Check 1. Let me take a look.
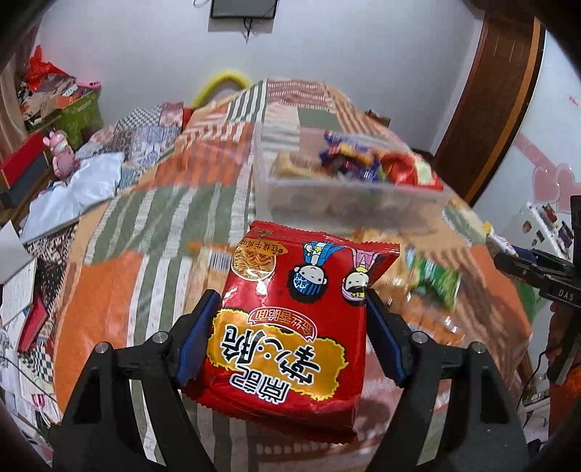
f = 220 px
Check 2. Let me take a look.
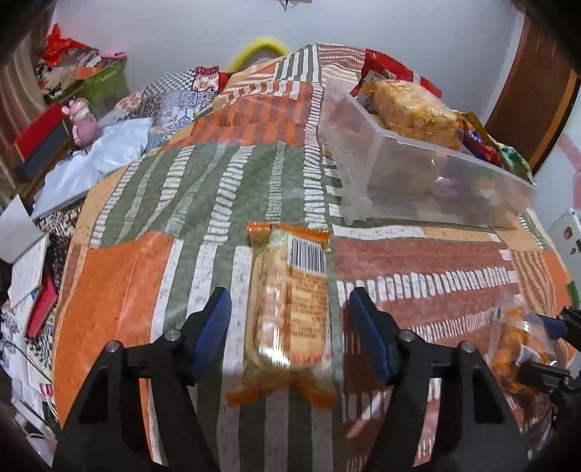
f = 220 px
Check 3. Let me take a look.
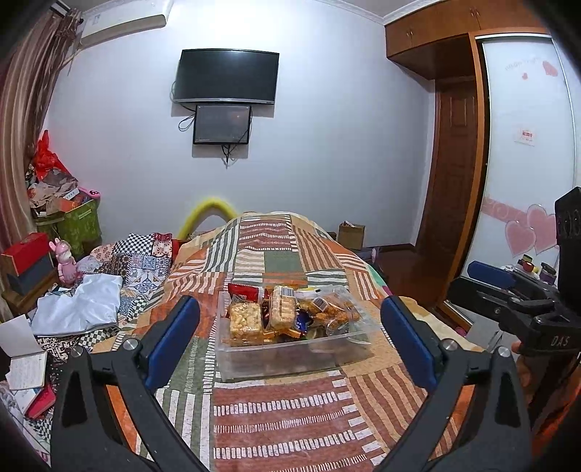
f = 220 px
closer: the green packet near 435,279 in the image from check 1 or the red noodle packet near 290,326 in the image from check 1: red noodle packet
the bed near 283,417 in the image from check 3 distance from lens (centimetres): 22
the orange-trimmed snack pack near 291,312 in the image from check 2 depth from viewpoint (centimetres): 10
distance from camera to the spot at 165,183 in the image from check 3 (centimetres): 144
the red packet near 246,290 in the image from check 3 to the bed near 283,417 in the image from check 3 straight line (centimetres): 21
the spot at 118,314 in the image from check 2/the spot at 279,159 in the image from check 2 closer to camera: spot at 118,314 in the image from check 2
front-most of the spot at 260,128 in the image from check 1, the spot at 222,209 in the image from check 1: spot at 222,209 in the image from check 1
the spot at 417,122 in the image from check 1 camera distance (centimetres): 176
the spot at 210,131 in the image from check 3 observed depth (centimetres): 135
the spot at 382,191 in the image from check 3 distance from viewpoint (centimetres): 202
